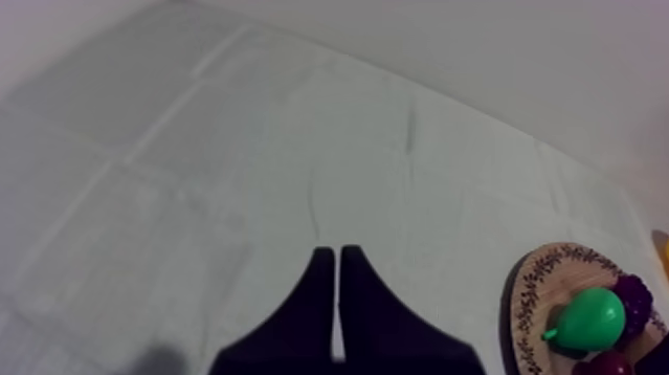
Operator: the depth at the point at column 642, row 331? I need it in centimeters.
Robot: about 33.9 centimeters
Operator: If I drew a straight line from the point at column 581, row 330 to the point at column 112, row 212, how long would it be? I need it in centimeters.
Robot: about 44.1 centimeters
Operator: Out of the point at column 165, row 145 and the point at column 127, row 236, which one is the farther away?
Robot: the point at column 165, row 145
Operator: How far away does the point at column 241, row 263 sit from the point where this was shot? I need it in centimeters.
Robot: about 32.7 centimeters
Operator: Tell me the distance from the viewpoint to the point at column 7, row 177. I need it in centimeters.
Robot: about 30.8 centimeters
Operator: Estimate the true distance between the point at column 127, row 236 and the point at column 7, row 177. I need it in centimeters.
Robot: about 15.8 centimeters
